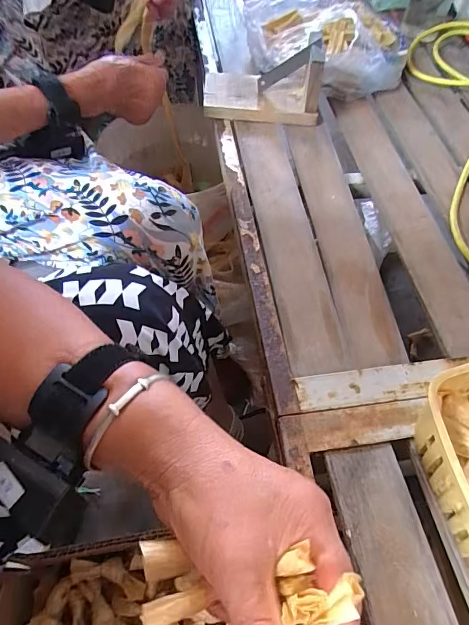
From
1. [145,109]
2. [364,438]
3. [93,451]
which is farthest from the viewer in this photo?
[145,109]

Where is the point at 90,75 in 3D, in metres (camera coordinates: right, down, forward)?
(-0.150, -0.249, 0.431)

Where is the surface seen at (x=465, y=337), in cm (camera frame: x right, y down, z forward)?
(23.2, 2.5, 40.7)

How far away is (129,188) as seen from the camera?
1.244ft

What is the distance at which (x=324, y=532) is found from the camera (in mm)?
196

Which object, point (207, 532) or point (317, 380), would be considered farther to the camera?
point (317, 380)

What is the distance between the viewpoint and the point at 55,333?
0.251m

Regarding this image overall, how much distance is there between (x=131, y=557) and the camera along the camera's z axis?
407 mm

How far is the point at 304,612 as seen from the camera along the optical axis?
0.166 meters

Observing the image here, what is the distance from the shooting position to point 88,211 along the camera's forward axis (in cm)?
37.9

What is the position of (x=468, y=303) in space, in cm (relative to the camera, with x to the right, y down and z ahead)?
(24.5, -1.0, 42.5)

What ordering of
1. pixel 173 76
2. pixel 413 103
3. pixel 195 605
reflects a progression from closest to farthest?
pixel 195 605, pixel 413 103, pixel 173 76

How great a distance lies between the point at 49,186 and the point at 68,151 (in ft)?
0.343

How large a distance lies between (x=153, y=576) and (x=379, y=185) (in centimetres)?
48.2

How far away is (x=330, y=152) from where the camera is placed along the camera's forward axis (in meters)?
0.546

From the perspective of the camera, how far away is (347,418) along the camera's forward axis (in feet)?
1.169

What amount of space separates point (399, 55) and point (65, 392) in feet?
2.268

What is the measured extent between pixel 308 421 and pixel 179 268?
0.183 m

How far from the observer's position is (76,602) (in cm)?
39.4

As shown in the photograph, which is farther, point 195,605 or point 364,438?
point 364,438

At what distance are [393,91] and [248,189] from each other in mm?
323

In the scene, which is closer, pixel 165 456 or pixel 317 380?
pixel 165 456

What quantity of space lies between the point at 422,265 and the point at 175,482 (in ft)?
1.223
